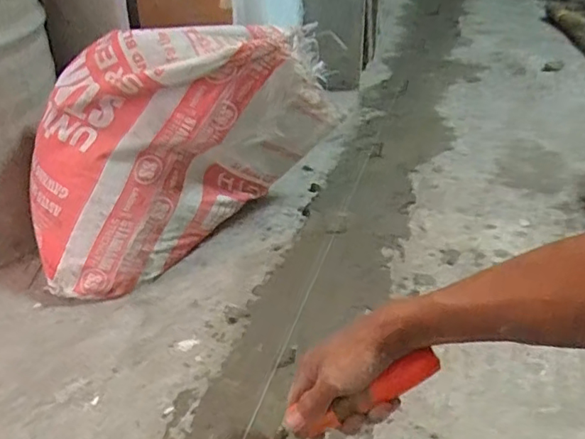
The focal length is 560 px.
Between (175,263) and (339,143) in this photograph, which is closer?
(175,263)

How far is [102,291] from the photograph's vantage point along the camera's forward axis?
29.70 inches

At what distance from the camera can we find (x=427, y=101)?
4.227 ft

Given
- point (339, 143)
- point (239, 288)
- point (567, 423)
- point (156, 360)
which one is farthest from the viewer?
point (339, 143)

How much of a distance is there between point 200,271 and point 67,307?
18.7 centimetres

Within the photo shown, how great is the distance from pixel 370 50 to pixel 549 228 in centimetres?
69.8

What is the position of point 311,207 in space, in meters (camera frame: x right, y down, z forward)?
(0.032, -0.021, 0.956)

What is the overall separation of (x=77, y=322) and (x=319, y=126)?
44.6 centimetres

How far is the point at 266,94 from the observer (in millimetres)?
723

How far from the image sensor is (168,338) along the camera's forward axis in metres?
0.709

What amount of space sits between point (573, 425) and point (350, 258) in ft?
1.172

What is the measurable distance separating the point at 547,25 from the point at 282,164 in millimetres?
1336

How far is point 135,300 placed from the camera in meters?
0.760

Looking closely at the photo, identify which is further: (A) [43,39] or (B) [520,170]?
(B) [520,170]

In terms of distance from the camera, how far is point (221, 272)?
2.661ft

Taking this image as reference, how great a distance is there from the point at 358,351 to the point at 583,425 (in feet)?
1.097

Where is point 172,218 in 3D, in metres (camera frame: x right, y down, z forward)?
(-0.167, -0.001, 0.767)

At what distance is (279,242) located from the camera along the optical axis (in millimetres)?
867

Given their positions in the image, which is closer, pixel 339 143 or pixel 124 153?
pixel 124 153

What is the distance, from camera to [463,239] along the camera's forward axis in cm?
87.0

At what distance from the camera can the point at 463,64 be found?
1491 mm

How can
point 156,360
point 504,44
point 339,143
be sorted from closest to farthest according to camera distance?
point 156,360
point 339,143
point 504,44

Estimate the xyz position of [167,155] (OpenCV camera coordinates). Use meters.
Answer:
(-0.166, -0.085, 0.735)
